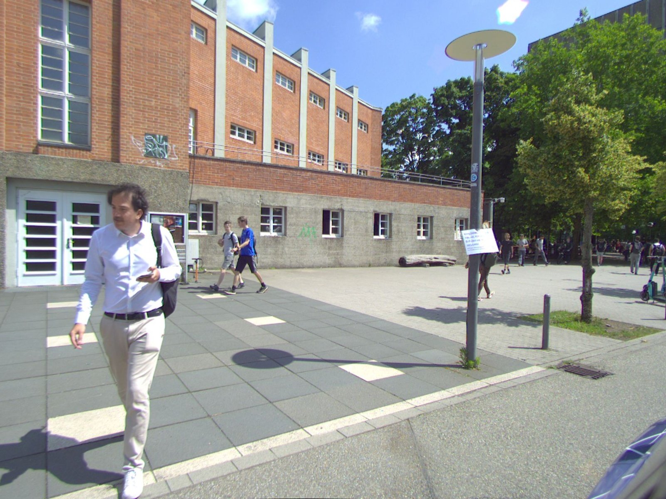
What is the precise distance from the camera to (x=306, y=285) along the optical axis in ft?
38.9

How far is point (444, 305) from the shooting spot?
9.40 m

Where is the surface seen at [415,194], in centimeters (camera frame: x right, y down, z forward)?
(413, -267, 2111)

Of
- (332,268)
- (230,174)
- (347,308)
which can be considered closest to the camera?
(347,308)

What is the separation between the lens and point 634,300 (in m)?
11.6

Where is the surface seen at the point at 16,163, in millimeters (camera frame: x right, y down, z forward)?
(-7339, -1915, 9129)

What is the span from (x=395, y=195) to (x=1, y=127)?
1548 centimetres

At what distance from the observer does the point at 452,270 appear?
1940 centimetres

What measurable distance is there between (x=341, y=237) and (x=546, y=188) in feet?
34.4

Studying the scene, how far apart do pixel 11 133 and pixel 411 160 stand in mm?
33917

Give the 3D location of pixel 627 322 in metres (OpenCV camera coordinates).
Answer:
(5.85, 1.39, 8.64)

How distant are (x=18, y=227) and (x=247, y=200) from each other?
25.2 feet

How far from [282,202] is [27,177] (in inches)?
351

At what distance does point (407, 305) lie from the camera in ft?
30.5

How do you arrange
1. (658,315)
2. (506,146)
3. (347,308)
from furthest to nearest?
(506,146) > (658,315) > (347,308)

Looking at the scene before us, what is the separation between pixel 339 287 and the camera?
11.7m

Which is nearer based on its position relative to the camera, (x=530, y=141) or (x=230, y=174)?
(x=530, y=141)

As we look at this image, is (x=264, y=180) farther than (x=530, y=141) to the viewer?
Yes

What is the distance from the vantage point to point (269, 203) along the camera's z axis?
53.4 feet

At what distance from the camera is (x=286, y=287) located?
1112 centimetres

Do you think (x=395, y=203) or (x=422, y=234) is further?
(x=422, y=234)

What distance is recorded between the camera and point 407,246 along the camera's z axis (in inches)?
821

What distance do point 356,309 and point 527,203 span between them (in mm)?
26980
